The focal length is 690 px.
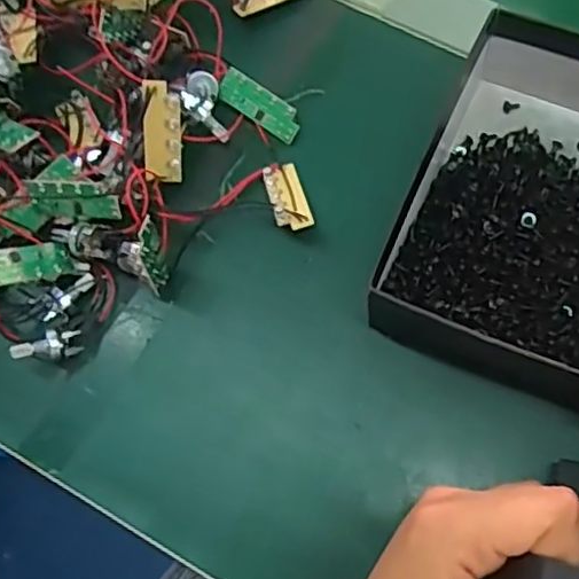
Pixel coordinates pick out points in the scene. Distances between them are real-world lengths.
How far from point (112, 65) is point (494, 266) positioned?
8.56 inches

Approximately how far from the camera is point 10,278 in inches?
12.70

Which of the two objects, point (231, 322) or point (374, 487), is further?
point (231, 322)

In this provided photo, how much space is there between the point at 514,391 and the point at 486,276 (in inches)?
2.22

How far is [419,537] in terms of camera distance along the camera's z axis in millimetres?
221

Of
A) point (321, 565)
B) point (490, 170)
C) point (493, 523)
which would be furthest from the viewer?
point (490, 170)

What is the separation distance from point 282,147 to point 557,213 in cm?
14.7

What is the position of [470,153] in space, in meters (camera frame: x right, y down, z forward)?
(0.095, -0.071, 0.354)

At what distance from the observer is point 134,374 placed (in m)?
0.342

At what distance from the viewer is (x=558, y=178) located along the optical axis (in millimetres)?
341

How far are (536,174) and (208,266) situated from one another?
174 millimetres

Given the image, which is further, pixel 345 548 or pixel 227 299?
pixel 227 299

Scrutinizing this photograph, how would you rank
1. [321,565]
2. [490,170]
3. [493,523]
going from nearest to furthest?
[493,523] < [321,565] < [490,170]

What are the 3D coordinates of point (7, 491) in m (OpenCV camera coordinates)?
(-0.406, 0.294, 1.033)

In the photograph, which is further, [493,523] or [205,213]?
[205,213]

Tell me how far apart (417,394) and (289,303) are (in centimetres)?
7.8

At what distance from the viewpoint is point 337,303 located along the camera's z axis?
1.123 feet

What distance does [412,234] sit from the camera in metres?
0.330

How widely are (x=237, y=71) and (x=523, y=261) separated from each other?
180mm

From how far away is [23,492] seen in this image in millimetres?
1044

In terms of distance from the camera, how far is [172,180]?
35.4 centimetres

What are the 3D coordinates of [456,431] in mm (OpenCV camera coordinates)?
(78, 67, 314)

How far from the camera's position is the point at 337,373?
0.329 metres
